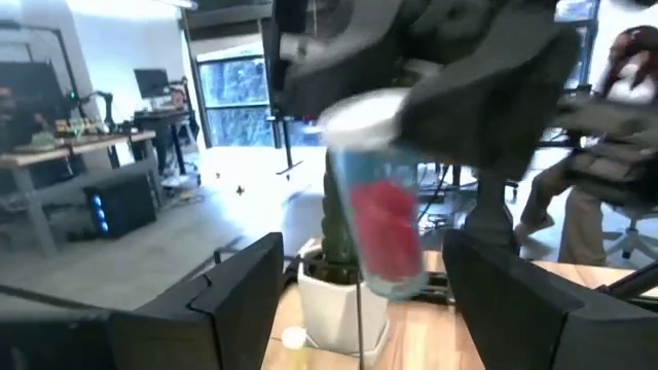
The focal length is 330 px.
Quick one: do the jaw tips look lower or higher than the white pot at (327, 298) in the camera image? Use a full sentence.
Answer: The jaw tips are higher in the camera image.
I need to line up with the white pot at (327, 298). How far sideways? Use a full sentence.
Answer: Lining my fingers up with the white pot takes a sideways move of 17 millimeters left.
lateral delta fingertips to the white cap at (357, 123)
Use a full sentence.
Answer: The side-to-side move that centers the gripper on the white cap at (357, 123) is 3 millimeters left.
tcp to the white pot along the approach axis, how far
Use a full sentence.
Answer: Counting only the direction the gripper points, the white pot is ahead of the jaw tips by 257 millimeters.
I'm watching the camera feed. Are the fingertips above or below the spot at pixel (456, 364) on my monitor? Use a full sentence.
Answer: In the 2D image, the fingertips are above the spot at pixel (456, 364).
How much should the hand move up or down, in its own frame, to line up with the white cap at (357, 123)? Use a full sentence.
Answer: For the arm to point straight at the white cap at (357, 123), its up/down shift in the gripper's own frame is 41 millimeters up.
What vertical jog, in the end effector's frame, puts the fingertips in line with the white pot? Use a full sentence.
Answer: On the wrist cam picture, the white pot is away from where the fingers aim, vertically, by 224 millimeters down.
